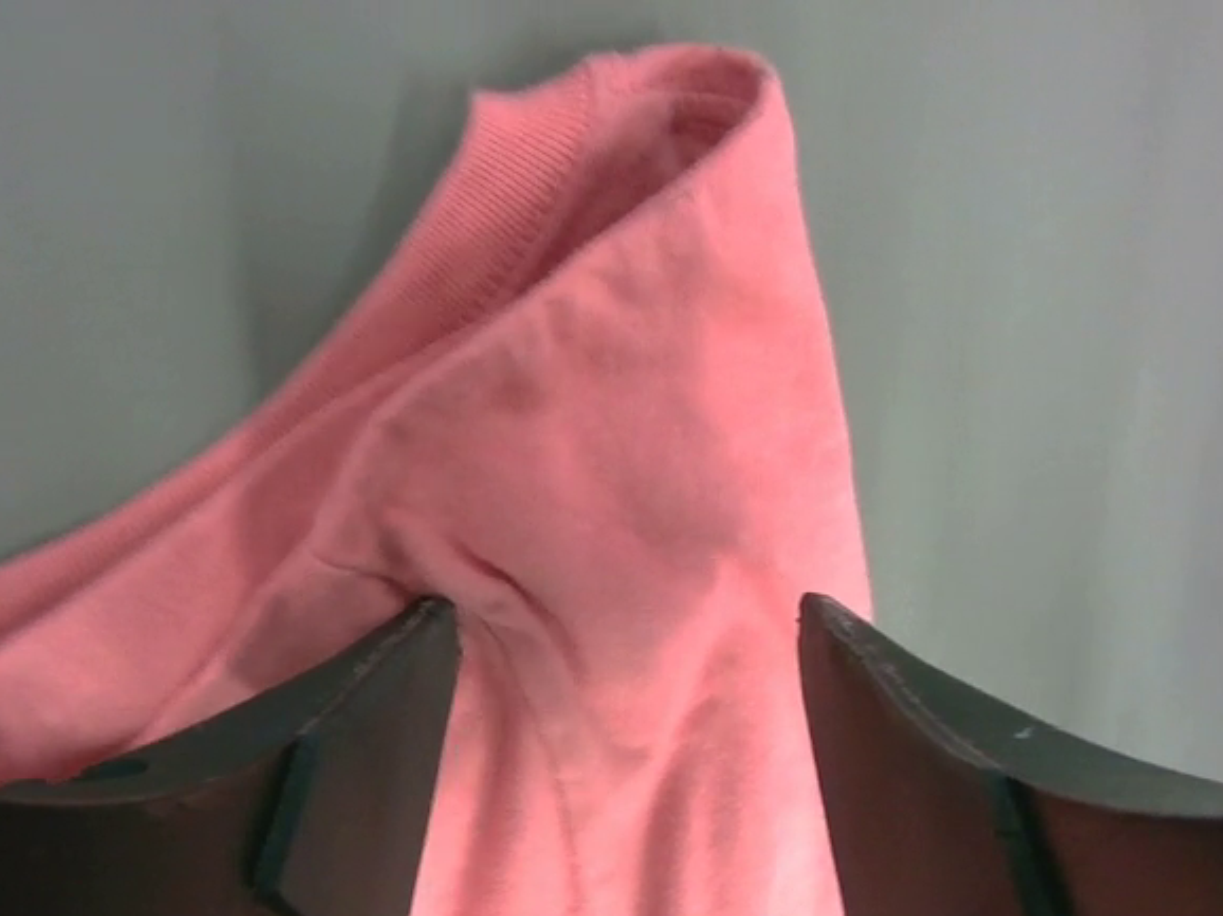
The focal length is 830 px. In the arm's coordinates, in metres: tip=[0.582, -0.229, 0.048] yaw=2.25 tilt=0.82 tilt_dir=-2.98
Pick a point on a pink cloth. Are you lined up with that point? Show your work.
Pink cloth: pixel (631, 381)
Going straight down, the gripper lands at: (623, 615)
Gap right in the picture ≈ -0.002 m
Gap up in the picture ≈ 0.041 m
Picture right, in the arm's axes = (cos(yaw), sin(yaw)) = (cos(2.25), sin(2.25)) = (-0.628, 0.778)
Picture up, in the arm's axes = (-sin(yaw), cos(yaw)) = (-0.778, -0.628)
Move = gap right · picture right + gap up · picture up = -0.002 · (-0.628, 0.778) + 0.041 · (-0.778, -0.628) = (-0.031, -0.027) m
Target = tip + move = (0.582, -0.229) + (-0.031, -0.027) = (0.551, -0.256) m
Length of the move = √((-0.031)² + (-0.027)²) = 0.041 m
Lined up (within 0.02 m)? 0.041 ≥ 0.02, so no
